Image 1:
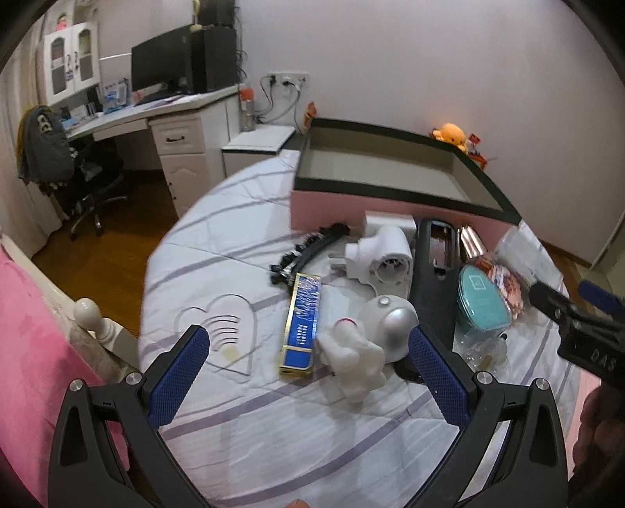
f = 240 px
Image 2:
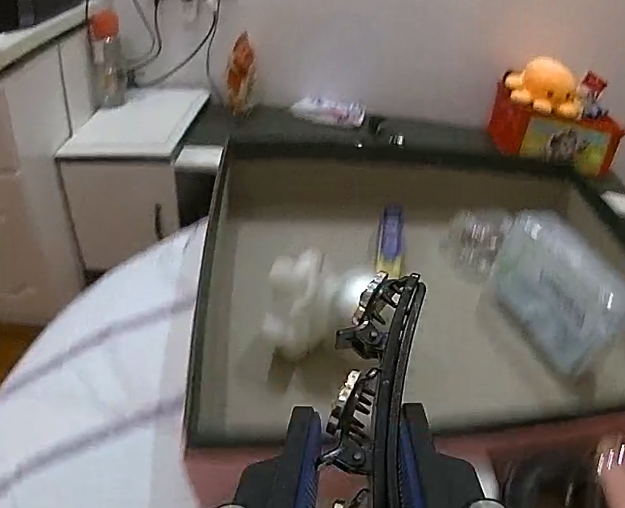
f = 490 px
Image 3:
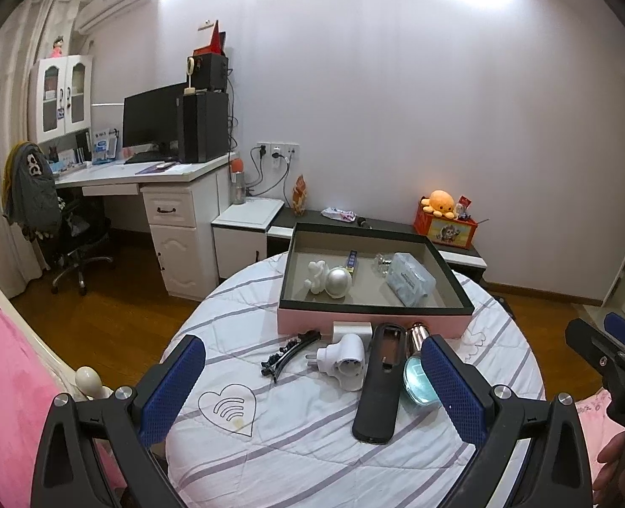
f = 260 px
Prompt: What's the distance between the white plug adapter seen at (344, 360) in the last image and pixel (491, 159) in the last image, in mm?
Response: ~1583 millimeters.

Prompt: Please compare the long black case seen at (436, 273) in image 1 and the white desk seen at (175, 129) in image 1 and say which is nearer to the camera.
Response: The long black case.

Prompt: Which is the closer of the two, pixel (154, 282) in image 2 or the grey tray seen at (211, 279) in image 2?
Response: The grey tray seen at (211, 279) in image 2.

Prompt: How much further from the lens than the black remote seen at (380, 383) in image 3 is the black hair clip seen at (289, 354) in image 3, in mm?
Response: ~44 millimeters.

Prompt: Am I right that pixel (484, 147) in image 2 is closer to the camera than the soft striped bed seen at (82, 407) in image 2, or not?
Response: No.

